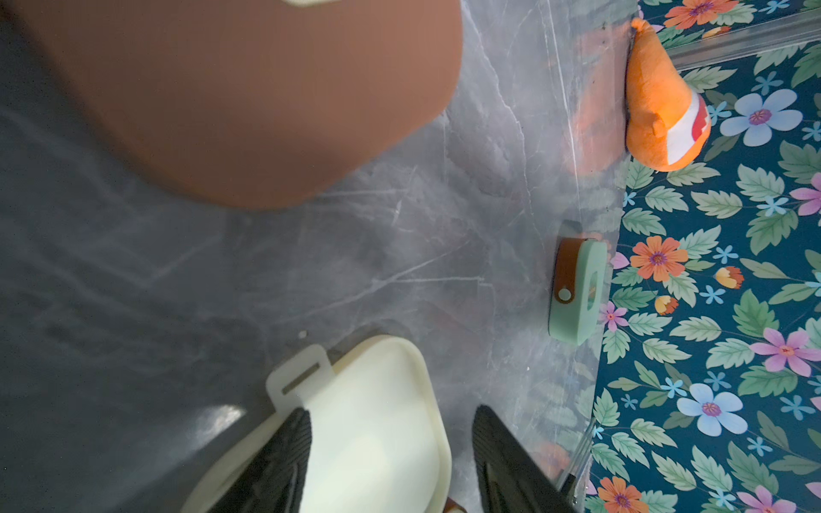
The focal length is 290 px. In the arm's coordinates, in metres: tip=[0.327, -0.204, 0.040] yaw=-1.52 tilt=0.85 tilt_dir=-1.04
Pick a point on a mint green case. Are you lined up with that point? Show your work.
Mint green case: pixel (574, 317)
Spot straight below the gripper: (350, 388)
Offset right in the picture ≈ 0.269 m
Offset up in the picture ≈ -0.031 m (as if seen from straight overhead; perspective puts the point's pixel above the landing spot)
Picture right, in the arm's axes = (cos(yaw), sin(yaw)) = (cos(-1.52), sin(-1.52)) = (0.051, -0.999)
Picture up, in the arm's axes = (-sin(yaw), cos(yaw)) = (0.999, 0.051)
Move = offset right · picture right + offset up · picture up = 0.269 · (0.051, -0.999) + (-0.031) · (0.999, 0.051) = (-0.017, -0.270) m
Target = tip + move = (0.327, -0.204) + (-0.017, -0.270) = (0.310, -0.474) m
Length of the move = √((-0.017)² + (-0.270)²) = 0.271 m
Lined up (within 0.02 m)? 0.271 ≥ 0.02, so no
